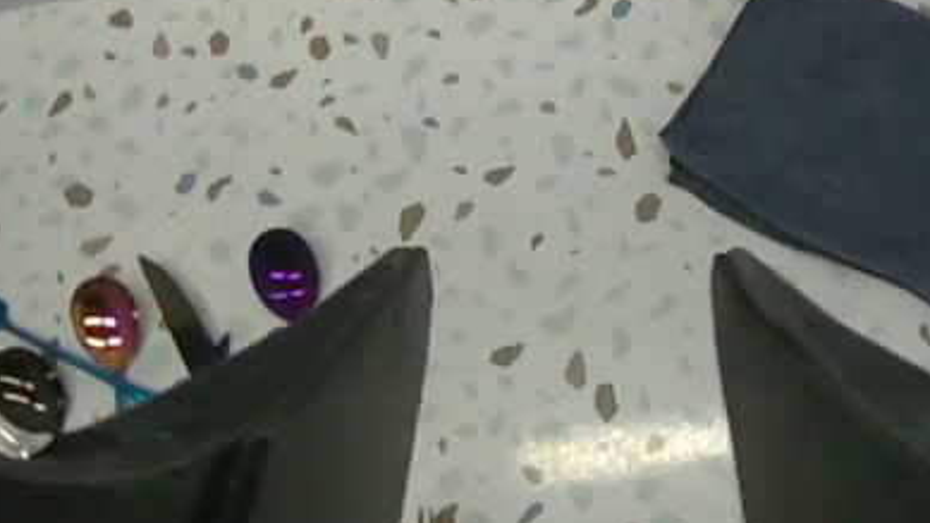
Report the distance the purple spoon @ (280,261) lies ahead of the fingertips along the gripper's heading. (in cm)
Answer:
~21.0 centimetres
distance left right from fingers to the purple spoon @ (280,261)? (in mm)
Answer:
Left: 165 millimetres
